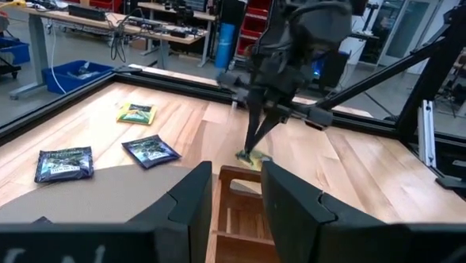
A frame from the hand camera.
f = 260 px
What's the sideways correction so the jaws line up with the wooden tray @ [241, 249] in inches? Return JSON. Count left as positive.

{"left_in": -0.5}

From the wrist camera's point of view, how high or low is the wooden tray relative to the gripper's aim in inches? Return JSON. Use signs: + is up.

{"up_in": -4.8}

